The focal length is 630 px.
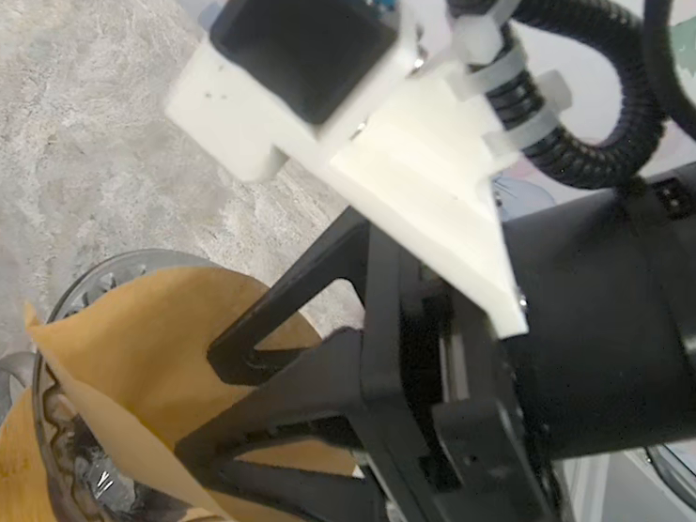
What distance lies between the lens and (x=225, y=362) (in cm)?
22.8

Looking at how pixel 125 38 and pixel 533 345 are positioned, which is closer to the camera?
pixel 533 345

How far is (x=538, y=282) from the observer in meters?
0.158

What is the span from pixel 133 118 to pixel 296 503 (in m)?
0.395

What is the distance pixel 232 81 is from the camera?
0.419ft

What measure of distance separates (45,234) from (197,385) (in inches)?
9.15

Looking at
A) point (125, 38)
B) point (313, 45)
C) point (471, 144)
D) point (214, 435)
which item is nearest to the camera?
point (313, 45)

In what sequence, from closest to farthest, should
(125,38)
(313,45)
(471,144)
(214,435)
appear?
(313,45)
(471,144)
(214,435)
(125,38)

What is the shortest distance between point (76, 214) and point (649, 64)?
0.373 meters

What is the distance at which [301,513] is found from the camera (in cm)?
18.9

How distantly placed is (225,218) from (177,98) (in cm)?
38.5

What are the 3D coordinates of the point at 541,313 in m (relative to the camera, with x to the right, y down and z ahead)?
(0.042, 0.010, 0.156)

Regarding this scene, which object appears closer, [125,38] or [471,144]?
[471,144]

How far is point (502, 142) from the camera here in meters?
0.149

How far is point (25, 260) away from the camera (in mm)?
379

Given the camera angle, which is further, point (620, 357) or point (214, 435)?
point (214, 435)

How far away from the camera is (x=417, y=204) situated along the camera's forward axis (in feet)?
0.463

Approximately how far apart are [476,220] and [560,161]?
0.073 feet

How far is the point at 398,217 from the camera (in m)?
0.138

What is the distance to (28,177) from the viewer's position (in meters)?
0.408

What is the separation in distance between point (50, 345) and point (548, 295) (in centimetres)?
13.6

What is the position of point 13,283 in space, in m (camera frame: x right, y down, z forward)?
(-0.209, 0.014, 0.366)

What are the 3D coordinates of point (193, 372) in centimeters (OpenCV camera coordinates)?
(-5.8, 3.7, 22.8)
